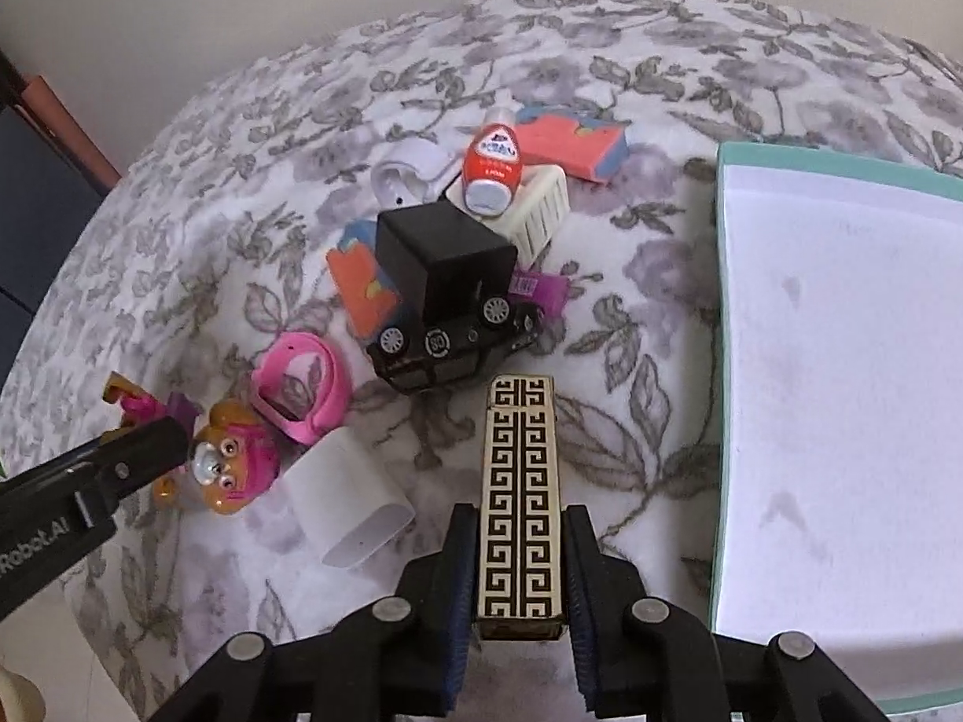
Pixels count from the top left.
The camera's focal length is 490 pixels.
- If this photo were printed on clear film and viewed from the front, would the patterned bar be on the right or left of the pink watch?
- right
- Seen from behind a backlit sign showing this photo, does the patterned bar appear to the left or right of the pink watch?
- left
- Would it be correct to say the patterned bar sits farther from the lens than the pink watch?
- no
